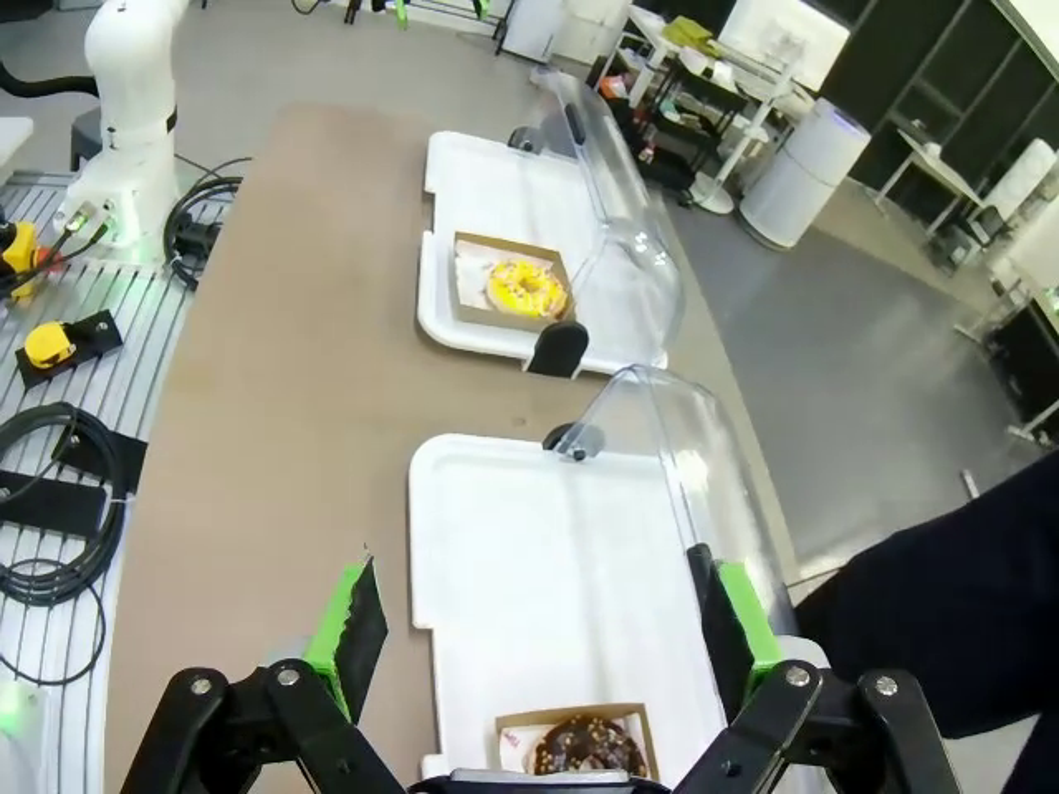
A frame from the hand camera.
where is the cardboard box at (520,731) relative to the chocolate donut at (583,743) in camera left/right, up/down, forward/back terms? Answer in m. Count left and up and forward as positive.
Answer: (0.048, 0.008, 0.006)
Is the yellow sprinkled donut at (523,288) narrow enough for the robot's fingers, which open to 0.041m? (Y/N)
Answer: N
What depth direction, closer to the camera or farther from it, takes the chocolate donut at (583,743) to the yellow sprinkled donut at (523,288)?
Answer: farther
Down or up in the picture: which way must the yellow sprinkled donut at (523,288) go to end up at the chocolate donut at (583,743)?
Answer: down
